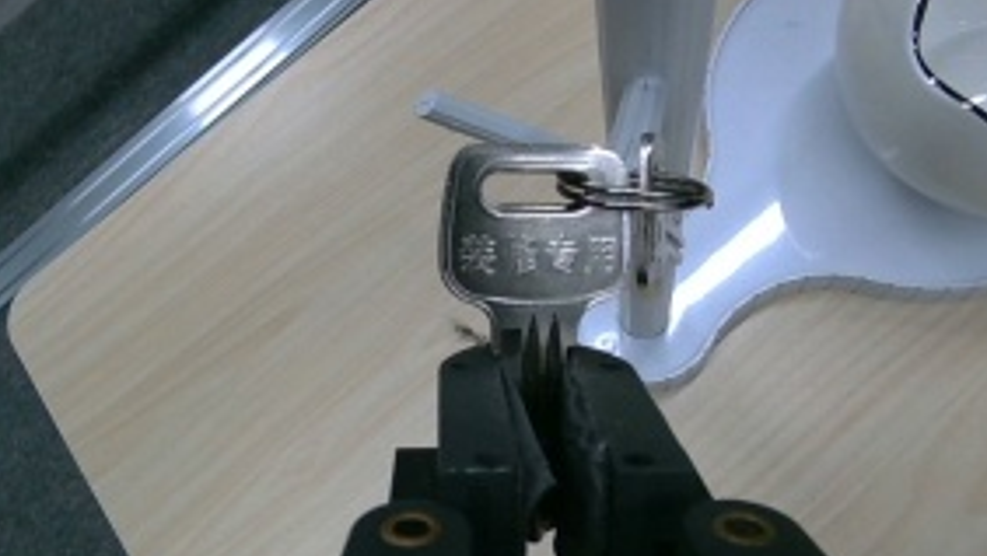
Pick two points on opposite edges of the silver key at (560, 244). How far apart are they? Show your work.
Actual size: about 2.7 cm
Opposite edges: (442, 244), (624, 244)
Size in the image = 624 - 442 = 182 px
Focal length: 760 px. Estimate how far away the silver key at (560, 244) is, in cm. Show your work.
Distance from the camera = focal length * actual size / size in the image = 760 * 2.7 / 182 = 11.3 cm
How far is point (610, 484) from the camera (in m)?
0.080
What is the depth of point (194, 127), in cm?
136.3
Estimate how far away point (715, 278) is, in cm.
30.6
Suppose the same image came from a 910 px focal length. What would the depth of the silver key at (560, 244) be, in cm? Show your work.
Distance from the camera = focal length * actual size / size in the image = 910 * 2.7 / 182 = 13.5 cm
